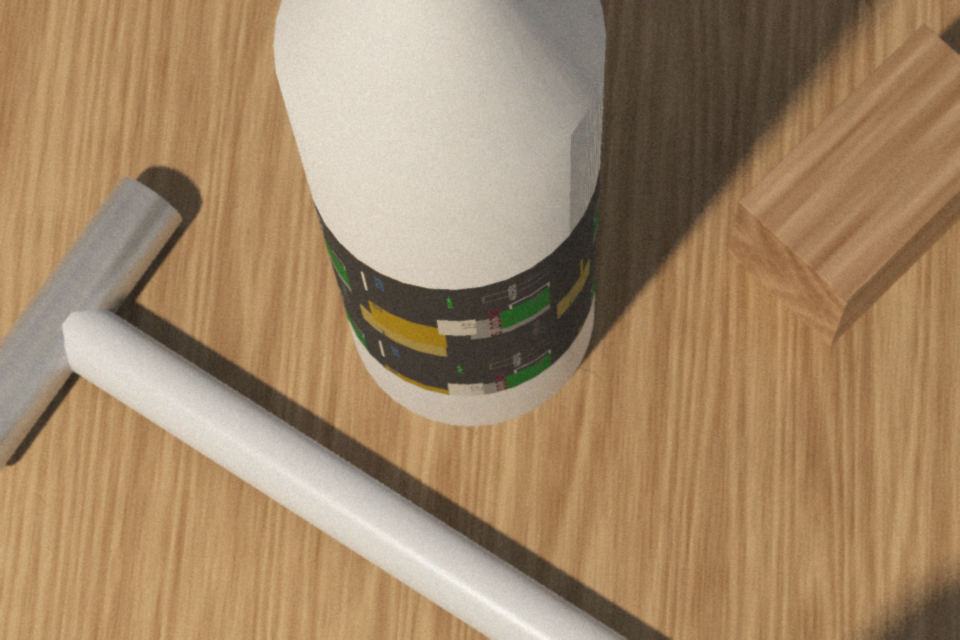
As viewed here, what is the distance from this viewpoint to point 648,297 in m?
0.838

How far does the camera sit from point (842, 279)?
782mm

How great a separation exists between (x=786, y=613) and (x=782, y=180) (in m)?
0.149

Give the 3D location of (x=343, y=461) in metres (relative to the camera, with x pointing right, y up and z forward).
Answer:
(-0.047, -0.049, 0.804)

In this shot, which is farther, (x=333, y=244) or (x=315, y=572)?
(x=315, y=572)

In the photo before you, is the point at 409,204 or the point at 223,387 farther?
the point at 223,387

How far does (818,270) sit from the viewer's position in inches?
30.83

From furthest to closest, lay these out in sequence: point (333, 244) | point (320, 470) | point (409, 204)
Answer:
point (320, 470)
point (333, 244)
point (409, 204)

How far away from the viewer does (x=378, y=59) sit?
0.577m

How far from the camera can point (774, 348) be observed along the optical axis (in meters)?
0.831

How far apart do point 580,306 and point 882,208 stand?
11.1cm

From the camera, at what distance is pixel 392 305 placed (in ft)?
2.321

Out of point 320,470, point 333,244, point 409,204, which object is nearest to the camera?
point 409,204

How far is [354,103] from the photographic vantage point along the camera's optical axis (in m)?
0.591

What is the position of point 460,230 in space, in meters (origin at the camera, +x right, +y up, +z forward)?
(-0.005, 0.024, 0.631)

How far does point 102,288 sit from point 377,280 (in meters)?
0.167

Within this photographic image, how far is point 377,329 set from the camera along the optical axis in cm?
74.7

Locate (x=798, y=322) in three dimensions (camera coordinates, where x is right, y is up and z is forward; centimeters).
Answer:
(11.4, -0.1, 83.3)

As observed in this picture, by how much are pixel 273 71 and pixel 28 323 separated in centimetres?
13.5

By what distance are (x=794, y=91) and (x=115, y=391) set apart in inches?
10.64

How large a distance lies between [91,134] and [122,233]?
0.058m

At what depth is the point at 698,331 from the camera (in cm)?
83.4
